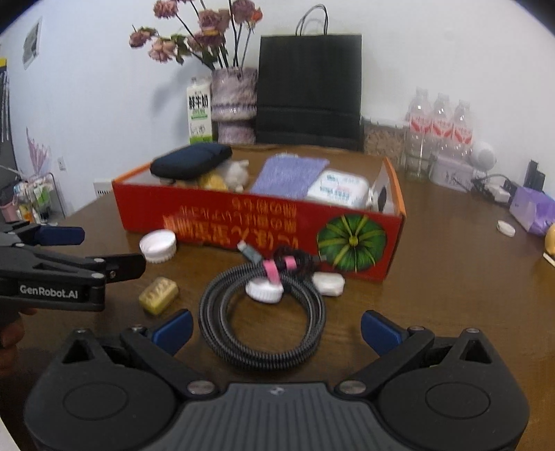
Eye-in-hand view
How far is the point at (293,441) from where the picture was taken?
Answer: 3.9 cm
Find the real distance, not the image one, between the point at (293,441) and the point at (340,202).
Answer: 25.1 cm
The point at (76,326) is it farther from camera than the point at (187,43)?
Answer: nope
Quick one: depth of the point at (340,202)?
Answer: 26.6 cm
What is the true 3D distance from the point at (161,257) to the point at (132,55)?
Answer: 99.8 cm
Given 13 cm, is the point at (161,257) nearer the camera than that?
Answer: nope
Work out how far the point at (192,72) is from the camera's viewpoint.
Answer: 68.0 cm
